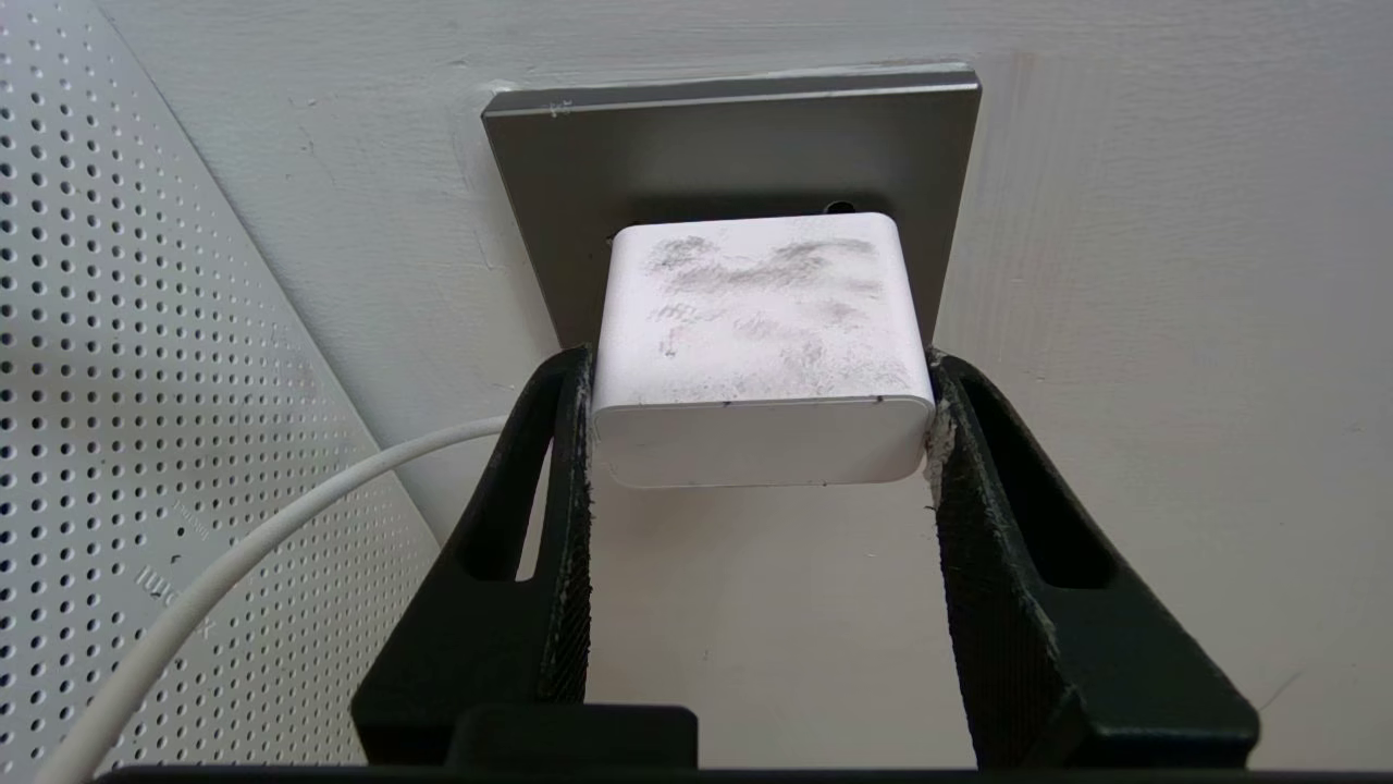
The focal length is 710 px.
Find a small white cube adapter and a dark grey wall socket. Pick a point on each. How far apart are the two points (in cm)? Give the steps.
Small white cube adapter: at (761, 350), depth ≈ 12.0 cm
Dark grey wall socket: at (728, 143), depth ≈ 12.7 cm
Gap across the image ≈ 3.8 cm
Depth gap = 12.7 - 12.0 = 0.7 cm
Straight-line distance = √(gap across the image² + depth gap²) = √(3.8² + 0.7²) = 3.9 cm
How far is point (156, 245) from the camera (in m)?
0.132
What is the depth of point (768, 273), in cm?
12.9
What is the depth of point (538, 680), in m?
0.077
